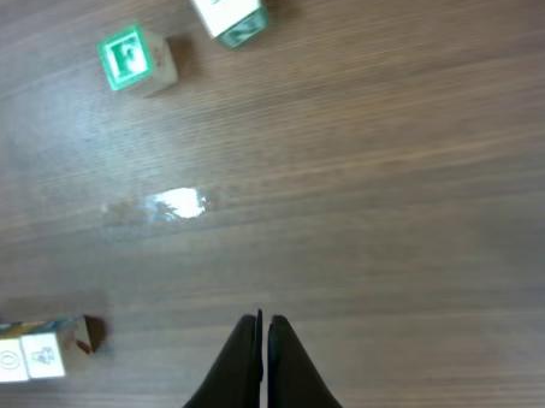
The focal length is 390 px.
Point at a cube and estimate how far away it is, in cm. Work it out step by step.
Position in the image: (136, 54)
Opposite edges: (126, 27), (148, 94)
Size in the image = √((148 - 126)² + (94 - 27)²) = 71 px
Actual size ≈ 3.8 cm
Distance from the camera = focal length · actual size / size in the image = 390 · 3.8 / 71 = 20.9 cm
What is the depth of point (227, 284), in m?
0.250
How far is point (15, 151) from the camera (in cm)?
27.8
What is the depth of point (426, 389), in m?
0.229
